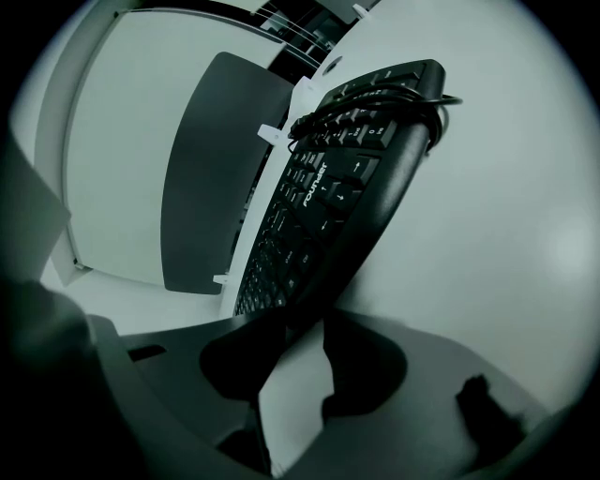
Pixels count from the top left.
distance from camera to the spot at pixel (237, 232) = 449 mm
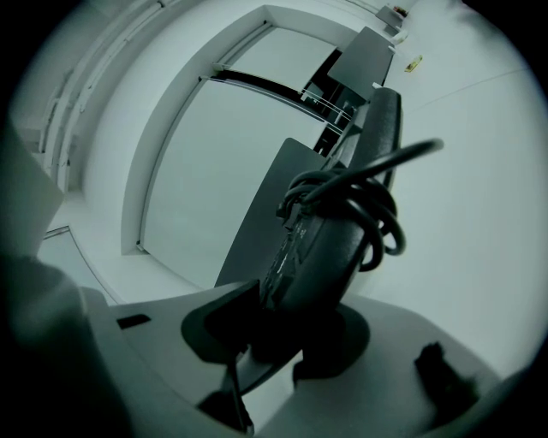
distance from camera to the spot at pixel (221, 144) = 593 mm
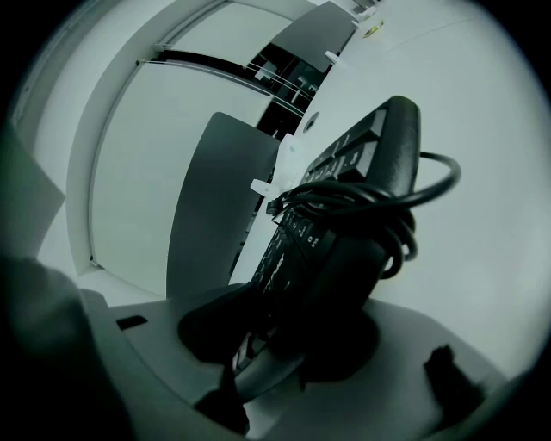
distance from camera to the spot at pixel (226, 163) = 345 mm
